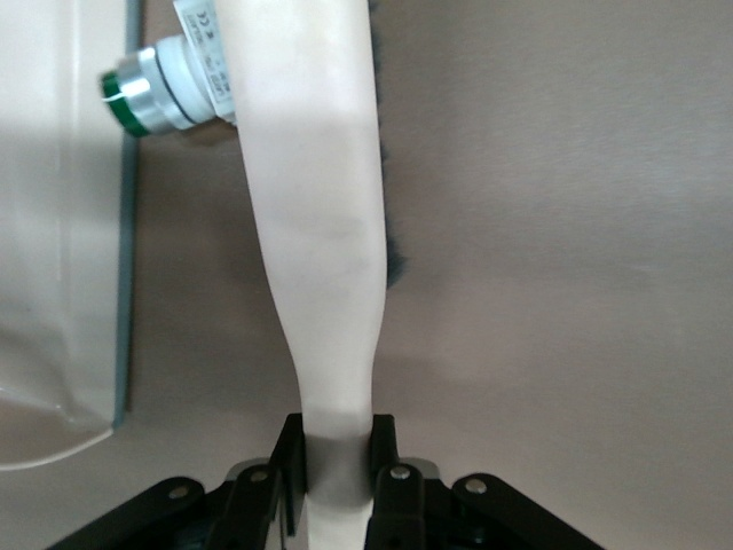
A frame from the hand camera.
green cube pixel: green cube not found
